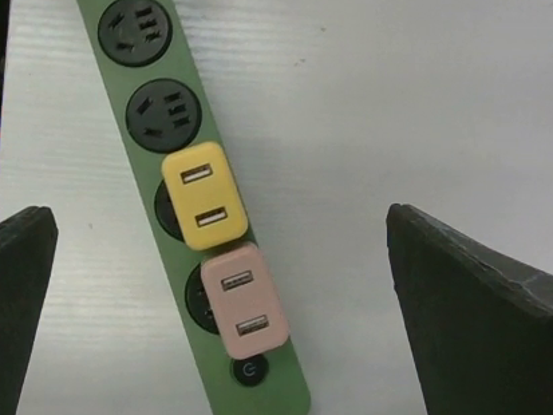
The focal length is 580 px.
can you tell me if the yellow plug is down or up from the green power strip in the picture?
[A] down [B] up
[A] down

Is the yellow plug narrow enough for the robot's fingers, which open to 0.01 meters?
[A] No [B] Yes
[A] No

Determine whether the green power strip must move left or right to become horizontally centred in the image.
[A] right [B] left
[A] right

